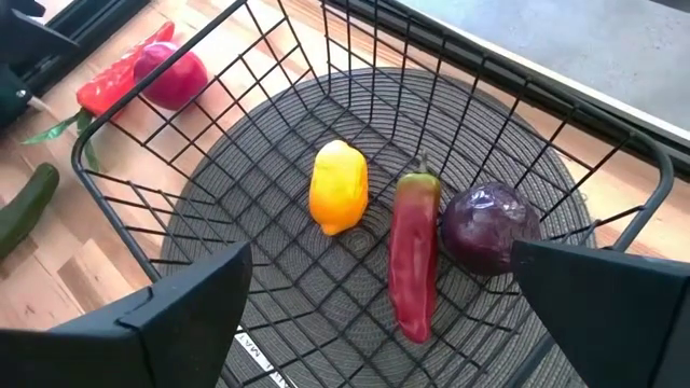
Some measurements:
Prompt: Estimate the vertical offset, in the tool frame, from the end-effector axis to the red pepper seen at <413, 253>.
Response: 74 mm down

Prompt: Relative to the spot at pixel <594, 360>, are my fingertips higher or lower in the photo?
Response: Higher

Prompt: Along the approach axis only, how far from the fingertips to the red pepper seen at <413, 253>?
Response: Approx. 129 mm

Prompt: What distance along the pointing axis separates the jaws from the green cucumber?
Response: Approx. 219 mm

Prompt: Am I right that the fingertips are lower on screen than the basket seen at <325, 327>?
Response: No

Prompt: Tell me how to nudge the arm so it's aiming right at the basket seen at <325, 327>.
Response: 32 mm to the left; 141 mm down

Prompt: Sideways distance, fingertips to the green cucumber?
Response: 342 mm to the left

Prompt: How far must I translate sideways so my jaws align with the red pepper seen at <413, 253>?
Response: 34 mm to the right

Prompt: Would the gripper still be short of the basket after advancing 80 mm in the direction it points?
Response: Yes

